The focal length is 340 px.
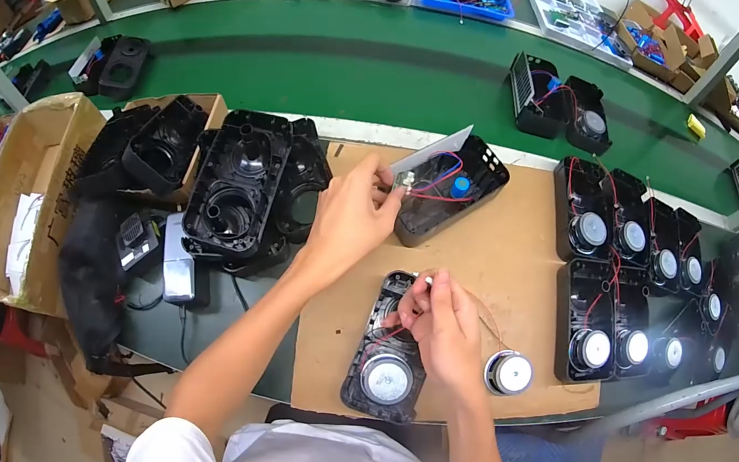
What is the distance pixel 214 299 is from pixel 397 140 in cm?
37.7

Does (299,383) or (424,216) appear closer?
(299,383)

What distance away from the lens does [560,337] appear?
40.1 cm

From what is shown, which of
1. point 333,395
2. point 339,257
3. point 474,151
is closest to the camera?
point 339,257

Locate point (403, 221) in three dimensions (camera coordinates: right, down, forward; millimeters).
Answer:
(47, -13, 466)

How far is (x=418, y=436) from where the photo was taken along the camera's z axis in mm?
474

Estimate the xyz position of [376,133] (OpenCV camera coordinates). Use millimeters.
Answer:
(10, -160, 535)

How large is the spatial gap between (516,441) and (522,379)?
0.741 meters

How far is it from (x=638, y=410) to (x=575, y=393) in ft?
0.375

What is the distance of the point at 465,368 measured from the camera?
276 mm

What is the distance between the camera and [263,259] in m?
0.432

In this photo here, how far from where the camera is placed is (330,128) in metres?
0.531

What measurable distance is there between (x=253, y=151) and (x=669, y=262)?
0.700 metres

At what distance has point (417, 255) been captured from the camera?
455 mm

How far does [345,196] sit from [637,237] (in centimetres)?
48.3

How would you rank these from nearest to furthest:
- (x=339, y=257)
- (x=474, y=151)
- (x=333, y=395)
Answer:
(x=339, y=257), (x=333, y=395), (x=474, y=151)

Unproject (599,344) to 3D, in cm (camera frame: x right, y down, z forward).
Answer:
(31.6, 16.0, 36.4)

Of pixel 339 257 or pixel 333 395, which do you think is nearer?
pixel 339 257

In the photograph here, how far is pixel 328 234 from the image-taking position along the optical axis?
30.7 cm

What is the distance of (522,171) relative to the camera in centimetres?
51.4

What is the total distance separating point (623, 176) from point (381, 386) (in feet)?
1.814

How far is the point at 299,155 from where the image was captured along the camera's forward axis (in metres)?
0.505
